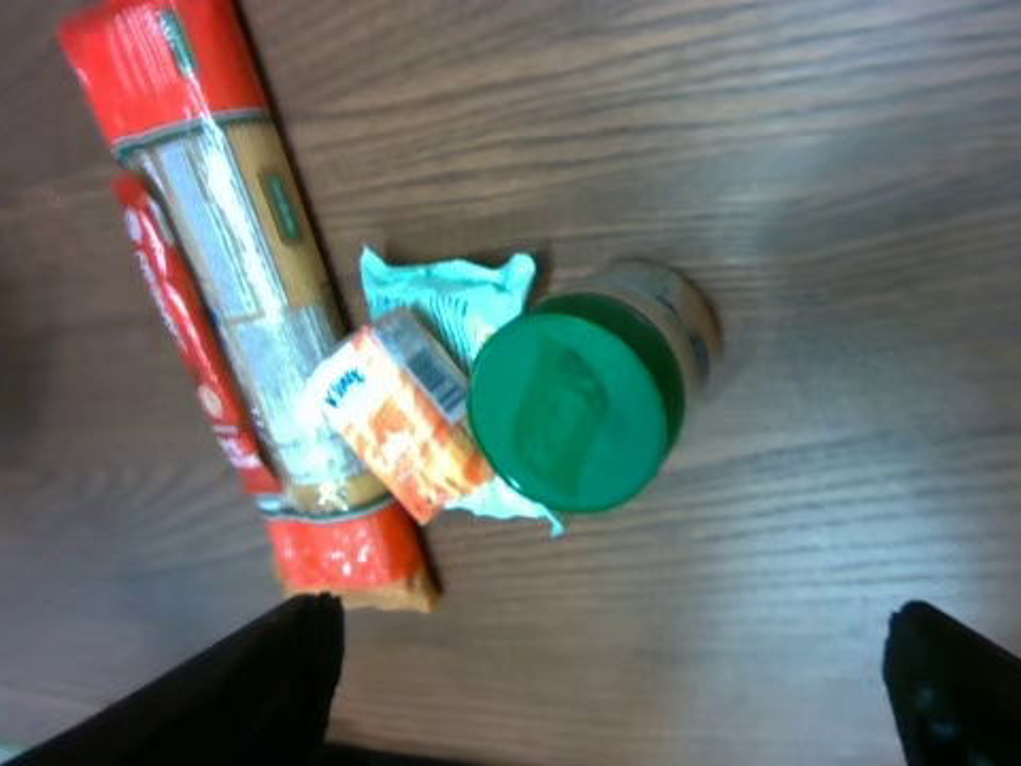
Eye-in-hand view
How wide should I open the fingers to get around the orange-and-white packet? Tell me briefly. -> Edge to edge, the orange-and-white packet spans 72 mm.
